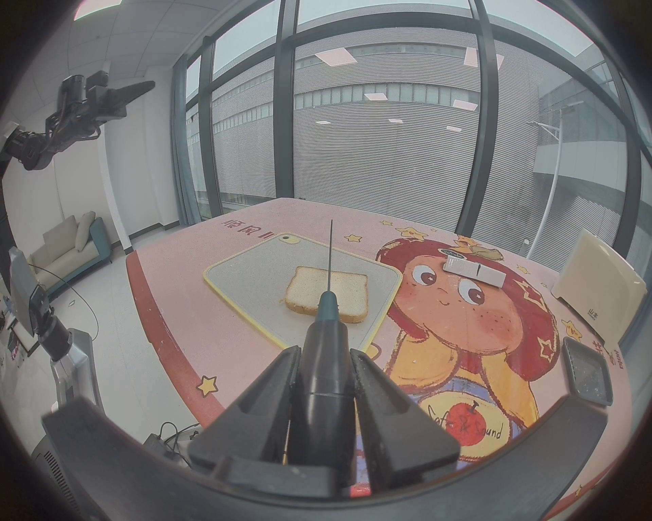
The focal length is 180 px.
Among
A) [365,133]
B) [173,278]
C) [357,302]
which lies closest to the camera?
[357,302]

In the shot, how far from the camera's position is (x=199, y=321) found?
0.172 meters

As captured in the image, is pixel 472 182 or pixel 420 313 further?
pixel 472 182

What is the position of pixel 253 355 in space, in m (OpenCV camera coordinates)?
(-0.066, 0.089, 0.146)

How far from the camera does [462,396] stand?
0.106 m

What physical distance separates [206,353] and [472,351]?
0.275 meters

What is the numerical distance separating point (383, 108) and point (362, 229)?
1.121 meters

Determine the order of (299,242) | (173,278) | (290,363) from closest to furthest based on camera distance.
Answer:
(290,363) → (173,278) → (299,242)

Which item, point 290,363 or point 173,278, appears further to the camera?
point 173,278

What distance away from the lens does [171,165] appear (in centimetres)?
209.0

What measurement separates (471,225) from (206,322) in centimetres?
125.8

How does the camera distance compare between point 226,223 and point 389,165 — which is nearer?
point 226,223

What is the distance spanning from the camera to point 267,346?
0.511 ft

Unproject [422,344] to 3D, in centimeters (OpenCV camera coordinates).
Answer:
(10.2, 8.8, 15.9)

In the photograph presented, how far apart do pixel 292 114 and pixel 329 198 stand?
0.825 metres

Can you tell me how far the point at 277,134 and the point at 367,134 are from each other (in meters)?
0.752

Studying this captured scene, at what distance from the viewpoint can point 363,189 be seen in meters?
1.281

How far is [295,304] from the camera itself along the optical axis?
0.624ft

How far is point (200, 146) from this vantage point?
1854 mm

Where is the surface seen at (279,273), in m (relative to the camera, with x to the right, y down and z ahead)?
(-0.066, 0.020, 0.256)

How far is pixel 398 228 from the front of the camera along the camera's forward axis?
447 millimetres

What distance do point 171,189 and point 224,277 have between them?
11.175 feet

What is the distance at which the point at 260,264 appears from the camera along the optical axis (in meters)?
0.276
